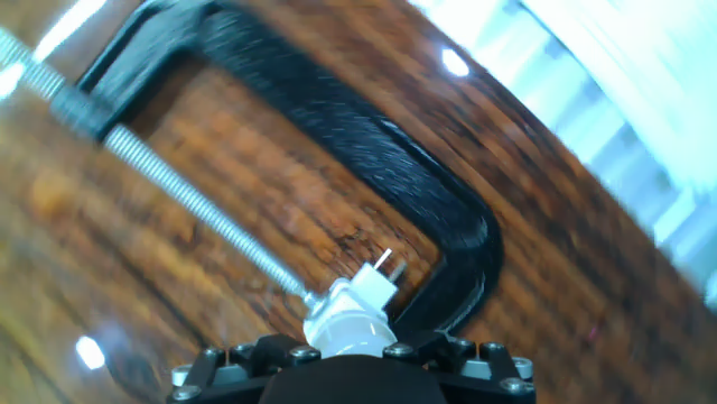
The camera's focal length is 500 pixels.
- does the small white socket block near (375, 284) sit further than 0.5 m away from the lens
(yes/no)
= No
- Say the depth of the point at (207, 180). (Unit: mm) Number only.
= 347
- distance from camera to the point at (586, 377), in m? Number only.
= 0.369
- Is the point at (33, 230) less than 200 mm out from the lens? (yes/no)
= No
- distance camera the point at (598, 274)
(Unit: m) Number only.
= 0.366
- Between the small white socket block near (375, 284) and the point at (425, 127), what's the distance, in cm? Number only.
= 11.4
